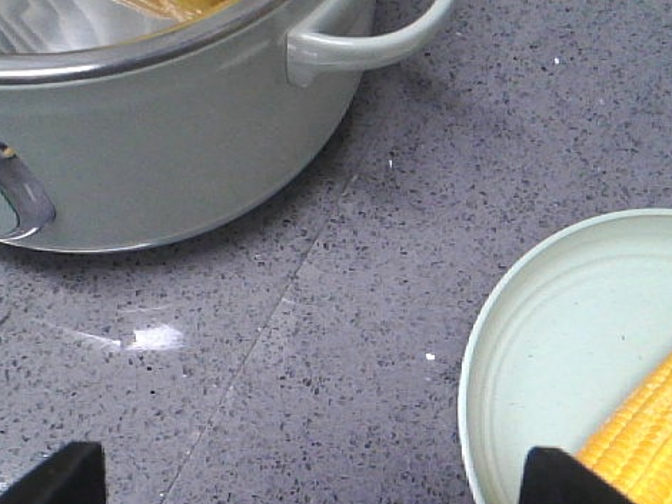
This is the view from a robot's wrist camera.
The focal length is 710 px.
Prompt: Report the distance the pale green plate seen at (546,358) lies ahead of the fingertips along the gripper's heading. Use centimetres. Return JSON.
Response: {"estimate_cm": 18.7}

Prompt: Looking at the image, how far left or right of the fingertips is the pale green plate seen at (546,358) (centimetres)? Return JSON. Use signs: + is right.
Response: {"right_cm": 10.4}

